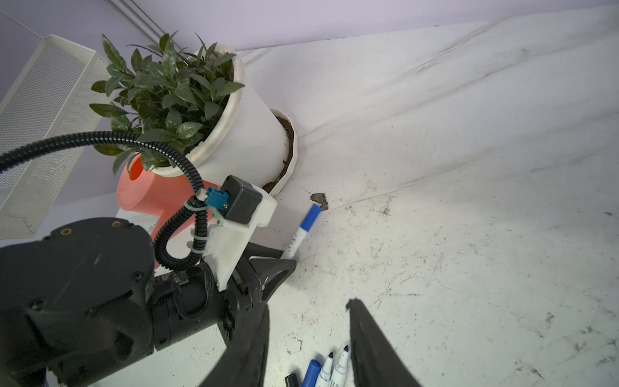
**Question:** Check the distance from my fingertips to the blue pen cap at (312, 215). In millimeters, please. A rough figure will do. Don't use digits.
**Answer:** One hundred ninety-five millimetres

**Question:** Would the gripper have to move left or right to meet the potted plant at (185, 101)?
**Answer:** Left

**Question:** In the robot's wrist image, does the tool tip move up or down to aim at the potted plant at (185, 101)?
**Answer:** Up

